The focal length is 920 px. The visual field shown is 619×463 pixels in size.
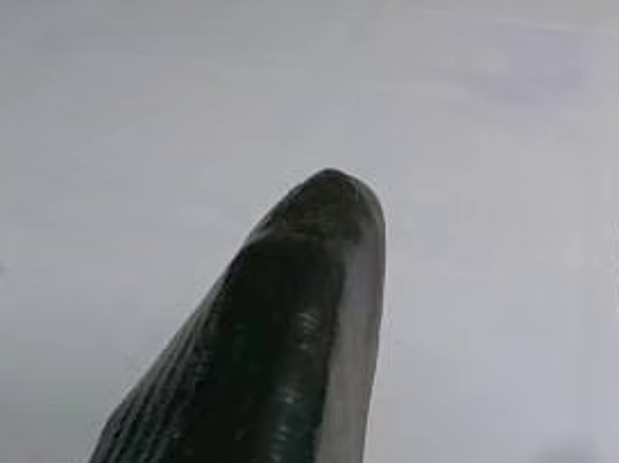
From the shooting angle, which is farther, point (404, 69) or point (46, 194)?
point (404, 69)

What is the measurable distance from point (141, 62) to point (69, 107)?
48 millimetres

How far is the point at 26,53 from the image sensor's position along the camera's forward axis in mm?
377

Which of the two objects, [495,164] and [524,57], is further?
[524,57]

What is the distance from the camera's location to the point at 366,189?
0.335ft

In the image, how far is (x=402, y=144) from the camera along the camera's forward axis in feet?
1.11

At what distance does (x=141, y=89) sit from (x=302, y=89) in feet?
0.20

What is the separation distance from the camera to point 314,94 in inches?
14.47

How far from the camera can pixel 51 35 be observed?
1.294ft

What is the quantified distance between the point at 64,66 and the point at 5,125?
0.174ft

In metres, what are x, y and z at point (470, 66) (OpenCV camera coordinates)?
(0.073, -0.075, 0.407)

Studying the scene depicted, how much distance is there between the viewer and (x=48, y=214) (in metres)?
0.28

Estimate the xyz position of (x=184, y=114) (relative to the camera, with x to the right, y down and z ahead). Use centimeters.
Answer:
(-4.5, -4.3, 34.3)

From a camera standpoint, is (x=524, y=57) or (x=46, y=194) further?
(x=524, y=57)

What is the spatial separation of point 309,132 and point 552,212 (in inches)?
3.69

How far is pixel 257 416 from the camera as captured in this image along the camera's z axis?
0.202ft

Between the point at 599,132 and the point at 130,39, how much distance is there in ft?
0.66

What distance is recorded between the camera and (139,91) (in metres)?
0.36

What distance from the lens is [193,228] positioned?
0.918ft

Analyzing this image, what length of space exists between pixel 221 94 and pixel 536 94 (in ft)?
0.44

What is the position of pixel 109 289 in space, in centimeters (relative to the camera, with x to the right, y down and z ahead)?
(-5.2, 1.4, 25.3)
